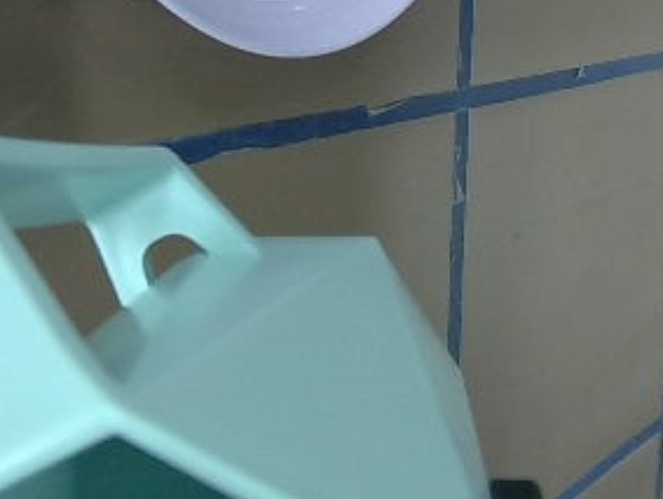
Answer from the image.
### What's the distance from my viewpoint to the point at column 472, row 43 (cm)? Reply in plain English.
The point at column 472, row 43 appears at a camera distance of 45.9 cm.

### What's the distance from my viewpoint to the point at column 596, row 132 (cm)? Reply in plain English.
The point at column 596, row 132 appears at a camera distance of 56.2 cm.

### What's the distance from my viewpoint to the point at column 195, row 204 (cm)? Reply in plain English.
The point at column 195, row 204 appears at a camera distance of 19.5 cm.

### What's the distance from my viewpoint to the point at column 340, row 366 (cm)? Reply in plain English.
The point at column 340, row 366 appears at a camera distance of 14.5 cm.

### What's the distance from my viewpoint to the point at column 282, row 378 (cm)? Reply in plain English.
The point at column 282, row 378 appears at a camera distance of 13.4 cm.

